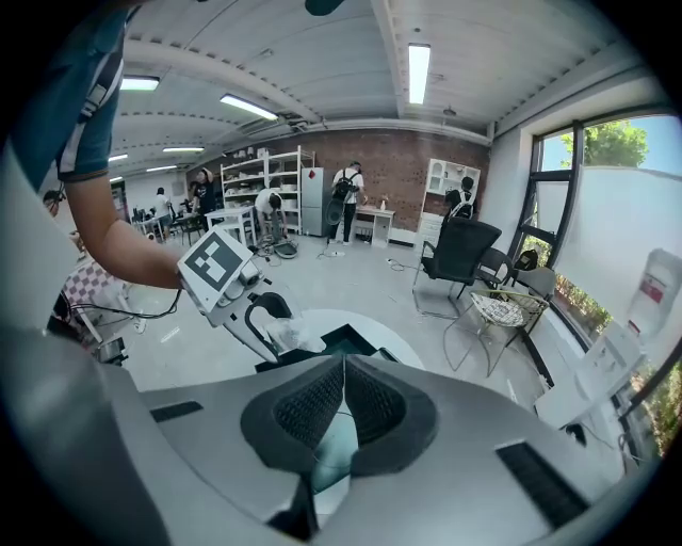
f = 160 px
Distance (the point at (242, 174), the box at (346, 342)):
5.59 metres
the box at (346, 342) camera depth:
0.43 metres
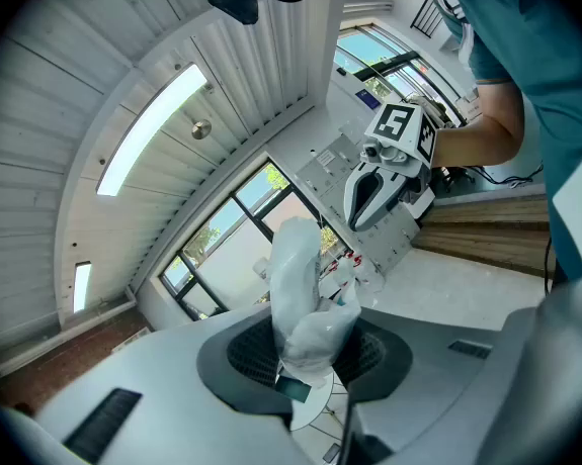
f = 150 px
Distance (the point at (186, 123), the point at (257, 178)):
1.70 metres
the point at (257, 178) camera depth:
2.96 metres
